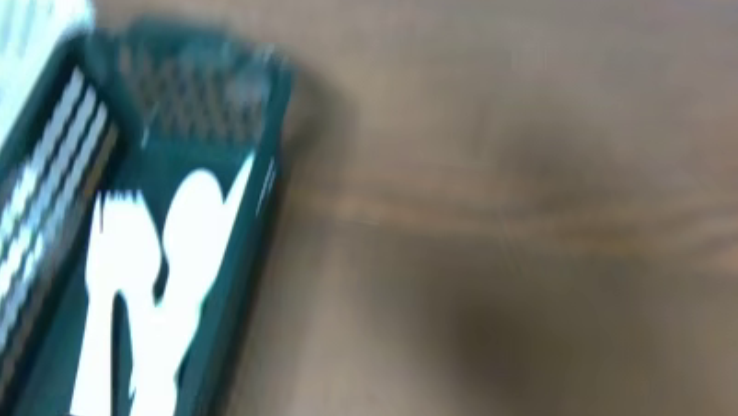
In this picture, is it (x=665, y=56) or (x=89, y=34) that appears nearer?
(x=89, y=34)

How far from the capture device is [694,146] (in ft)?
1.321

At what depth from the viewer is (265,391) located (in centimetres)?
32.3

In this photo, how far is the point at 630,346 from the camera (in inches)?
13.26

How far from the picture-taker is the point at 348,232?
14.51 inches

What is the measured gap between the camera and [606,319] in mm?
345

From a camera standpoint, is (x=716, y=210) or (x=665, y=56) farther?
(x=665, y=56)

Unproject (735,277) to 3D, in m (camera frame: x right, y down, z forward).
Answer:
(0.224, 0.042, 0.358)

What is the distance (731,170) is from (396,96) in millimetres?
228

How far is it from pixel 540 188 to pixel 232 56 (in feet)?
0.670

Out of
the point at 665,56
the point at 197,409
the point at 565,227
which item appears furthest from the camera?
the point at 665,56

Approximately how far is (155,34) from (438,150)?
0.184m

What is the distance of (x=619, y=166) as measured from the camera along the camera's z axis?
39.4cm

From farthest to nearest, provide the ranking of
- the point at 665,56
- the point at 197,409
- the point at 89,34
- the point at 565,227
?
the point at 665,56
the point at 565,227
the point at 89,34
the point at 197,409

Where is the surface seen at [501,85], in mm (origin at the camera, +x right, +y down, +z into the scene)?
(93, -85, 423)

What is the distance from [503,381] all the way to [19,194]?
10.69 inches

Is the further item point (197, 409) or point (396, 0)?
point (396, 0)

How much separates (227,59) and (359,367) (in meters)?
0.182

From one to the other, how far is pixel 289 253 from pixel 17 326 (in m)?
0.150

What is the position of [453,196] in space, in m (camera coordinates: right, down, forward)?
(0.054, -0.007, 0.382)

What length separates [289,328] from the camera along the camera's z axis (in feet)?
1.113

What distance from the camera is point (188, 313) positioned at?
33.1cm

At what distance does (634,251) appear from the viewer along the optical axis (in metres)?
0.365
